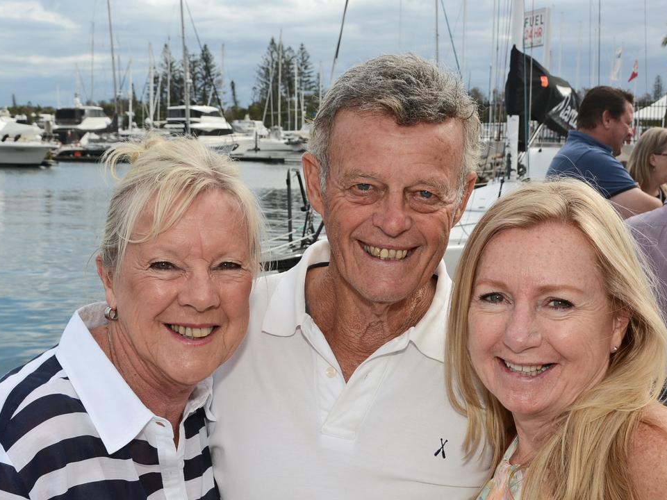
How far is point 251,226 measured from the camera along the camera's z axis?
6.39 feet

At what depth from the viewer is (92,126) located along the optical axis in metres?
62.5

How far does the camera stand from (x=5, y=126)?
157ft

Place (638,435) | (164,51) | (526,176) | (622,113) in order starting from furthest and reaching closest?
(164,51), (526,176), (622,113), (638,435)

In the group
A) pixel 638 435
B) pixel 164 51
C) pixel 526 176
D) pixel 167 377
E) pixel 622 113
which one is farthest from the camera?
pixel 164 51

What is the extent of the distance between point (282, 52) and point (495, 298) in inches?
2757

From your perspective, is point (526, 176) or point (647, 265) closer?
point (647, 265)

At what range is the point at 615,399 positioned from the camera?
1664mm

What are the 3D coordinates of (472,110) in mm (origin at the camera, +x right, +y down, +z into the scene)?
(424, -424, 2234)

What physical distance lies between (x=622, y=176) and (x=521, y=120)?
406 cm

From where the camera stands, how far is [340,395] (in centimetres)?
212

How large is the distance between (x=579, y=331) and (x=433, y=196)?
636 millimetres

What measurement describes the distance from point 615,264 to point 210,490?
1.22m

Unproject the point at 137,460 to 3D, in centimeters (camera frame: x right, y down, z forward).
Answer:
(-47, 50, 174)

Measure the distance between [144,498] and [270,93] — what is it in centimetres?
6530

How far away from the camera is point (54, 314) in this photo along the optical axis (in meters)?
11.1

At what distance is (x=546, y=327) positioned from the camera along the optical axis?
1.71 m

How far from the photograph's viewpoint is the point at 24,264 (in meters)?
15.4

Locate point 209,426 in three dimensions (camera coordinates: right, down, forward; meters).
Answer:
(-0.38, 0.53, 2.21)

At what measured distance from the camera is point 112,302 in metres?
1.90

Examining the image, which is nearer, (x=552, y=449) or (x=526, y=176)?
(x=552, y=449)

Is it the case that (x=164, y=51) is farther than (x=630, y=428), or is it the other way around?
(x=164, y=51)

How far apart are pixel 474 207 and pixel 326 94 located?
5.90 meters
